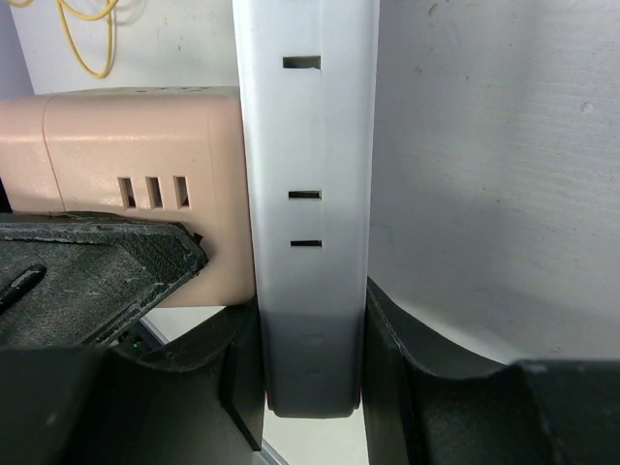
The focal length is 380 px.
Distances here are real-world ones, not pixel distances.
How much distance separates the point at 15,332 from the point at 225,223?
5.5cm

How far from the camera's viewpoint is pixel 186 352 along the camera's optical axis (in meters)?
0.07

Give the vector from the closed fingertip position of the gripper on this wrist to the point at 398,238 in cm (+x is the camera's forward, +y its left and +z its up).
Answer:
(0.8, -3.5, 1.8)

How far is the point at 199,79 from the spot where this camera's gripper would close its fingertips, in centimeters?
14.8

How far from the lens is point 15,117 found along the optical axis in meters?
0.08

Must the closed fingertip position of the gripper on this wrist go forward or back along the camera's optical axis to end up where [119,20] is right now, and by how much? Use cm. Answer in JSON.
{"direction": "forward", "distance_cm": 11.5}

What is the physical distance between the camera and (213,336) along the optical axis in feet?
0.28

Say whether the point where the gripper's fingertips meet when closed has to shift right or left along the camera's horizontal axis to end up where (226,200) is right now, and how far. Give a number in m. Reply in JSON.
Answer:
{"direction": "left", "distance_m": 0.020}

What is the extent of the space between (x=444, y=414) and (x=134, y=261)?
73 millimetres

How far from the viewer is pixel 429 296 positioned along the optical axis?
0.15m

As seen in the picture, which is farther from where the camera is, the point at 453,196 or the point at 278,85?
the point at 453,196

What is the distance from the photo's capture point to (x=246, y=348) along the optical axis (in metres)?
0.09

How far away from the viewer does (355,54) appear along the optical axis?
82 millimetres

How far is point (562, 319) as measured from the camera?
121 millimetres

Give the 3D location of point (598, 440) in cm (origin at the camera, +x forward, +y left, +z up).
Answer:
(2.9, -2.2, -1.6)

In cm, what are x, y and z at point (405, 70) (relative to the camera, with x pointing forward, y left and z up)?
(13.3, -3.1, 5.9)

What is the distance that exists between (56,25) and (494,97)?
0.41 m

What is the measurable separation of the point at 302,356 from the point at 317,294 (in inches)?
0.82

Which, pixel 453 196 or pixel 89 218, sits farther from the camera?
pixel 453 196

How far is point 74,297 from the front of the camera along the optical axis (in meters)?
0.09

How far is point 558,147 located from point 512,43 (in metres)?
0.03

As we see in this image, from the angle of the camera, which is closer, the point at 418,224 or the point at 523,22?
the point at 523,22

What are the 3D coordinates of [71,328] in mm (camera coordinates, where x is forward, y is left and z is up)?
(88, 58, -21)

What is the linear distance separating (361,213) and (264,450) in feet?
0.95

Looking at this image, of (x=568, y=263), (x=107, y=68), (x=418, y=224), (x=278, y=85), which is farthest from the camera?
(x=107, y=68)

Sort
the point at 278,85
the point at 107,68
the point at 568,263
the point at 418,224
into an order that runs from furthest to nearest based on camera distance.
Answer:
the point at 107,68 → the point at 418,224 → the point at 568,263 → the point at 278,85

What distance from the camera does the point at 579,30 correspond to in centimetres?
9.7
